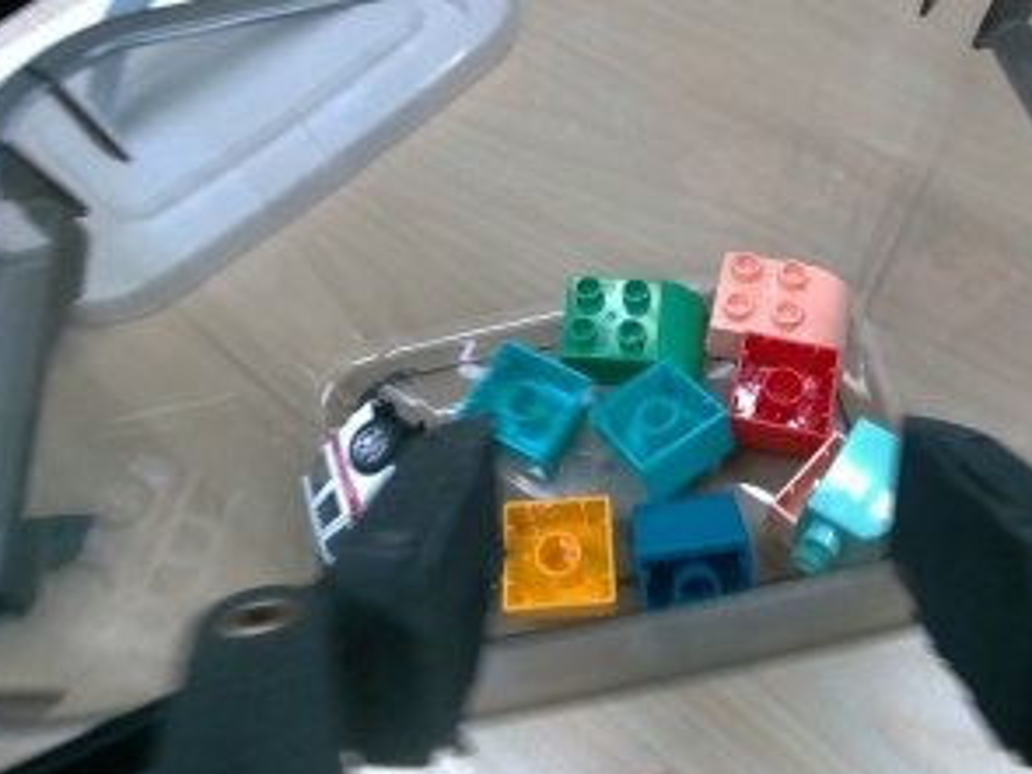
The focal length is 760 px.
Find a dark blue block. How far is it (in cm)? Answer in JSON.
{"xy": [694, 544], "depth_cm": 21.0}
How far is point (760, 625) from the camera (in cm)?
10.9
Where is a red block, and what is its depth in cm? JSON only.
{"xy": [788, 390], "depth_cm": 24.5}
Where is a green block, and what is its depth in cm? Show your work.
Pixel: (627, 327)
Edge pixels: (564, 330), (704, 330)
Span in pixels = 704 − 564 = 140 px
Physical span ≈ 4.7 cm
Distance from the camera = focal length × physical span ÷ span in pixels = 760 × 4.7 ÷ 140 = 25.5 cm
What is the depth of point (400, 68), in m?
0.331
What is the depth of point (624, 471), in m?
0.251
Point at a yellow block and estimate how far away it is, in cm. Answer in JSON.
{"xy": [561, 558], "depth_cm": 22.2}
